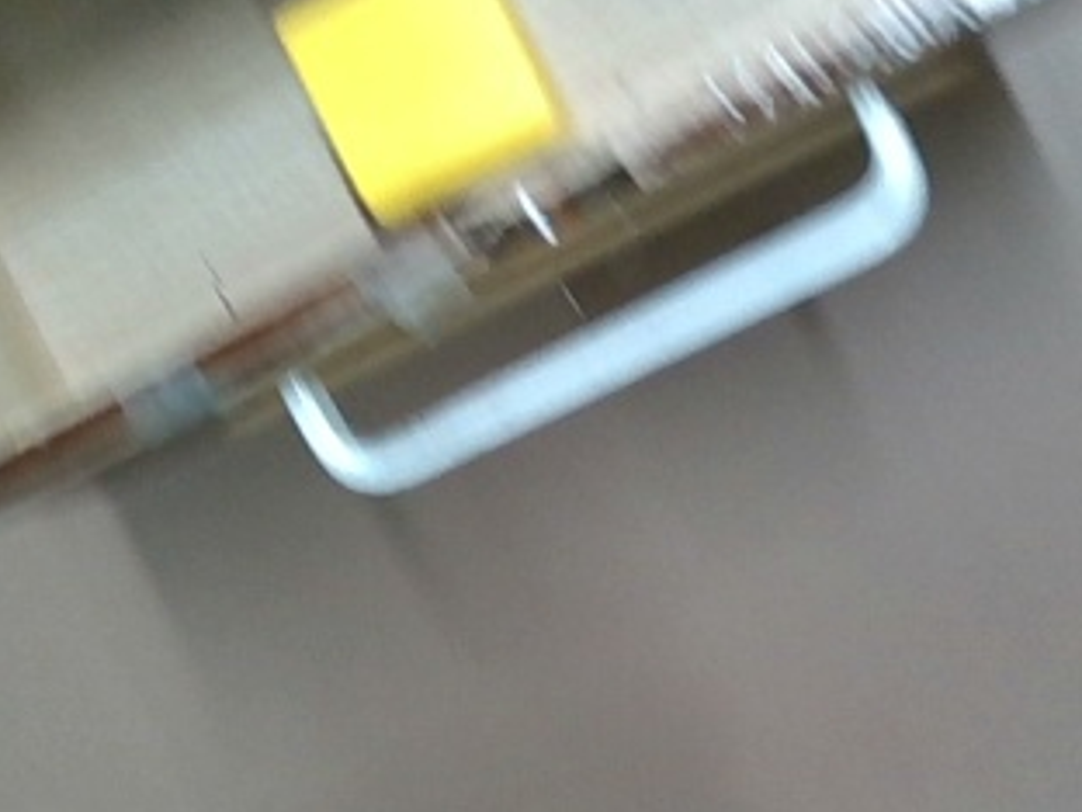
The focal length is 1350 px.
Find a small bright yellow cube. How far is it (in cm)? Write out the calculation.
Pixel: (414, 57)
Opposite edges: (325, 124), (518, 22)
Apparent size = sqrt((518 - 325)^2 + (124 - 22)^2) = 218 px
Physical size: about 5.1 cm
Depth = focal length * physical size / apparent size = 1350 * 5.1 / 218 = 31.6 cm
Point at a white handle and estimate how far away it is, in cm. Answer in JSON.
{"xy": [868, 223], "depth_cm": 34.2}
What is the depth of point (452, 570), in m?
0.494
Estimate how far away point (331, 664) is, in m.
0.501
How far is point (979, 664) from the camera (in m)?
0.483
